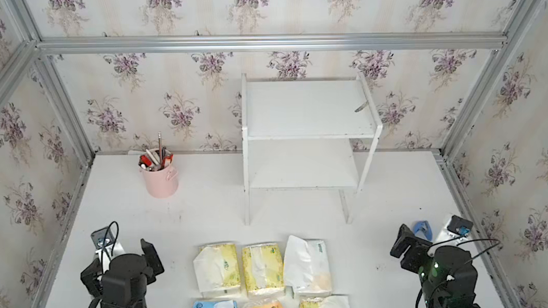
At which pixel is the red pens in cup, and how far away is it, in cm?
(153, 160), 107.1 cm
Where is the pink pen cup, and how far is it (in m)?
(164, 182), 1.057 m
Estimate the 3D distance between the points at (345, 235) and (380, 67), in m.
0.48
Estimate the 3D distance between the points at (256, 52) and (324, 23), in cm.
19.2
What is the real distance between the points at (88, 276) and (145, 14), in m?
0.63
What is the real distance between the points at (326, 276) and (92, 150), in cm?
85.1
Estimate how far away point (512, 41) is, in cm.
95.2
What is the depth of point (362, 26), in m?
0.96
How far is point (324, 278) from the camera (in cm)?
89.9
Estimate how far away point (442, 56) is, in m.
1.03
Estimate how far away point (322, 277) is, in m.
0.90
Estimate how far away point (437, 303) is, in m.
0.62
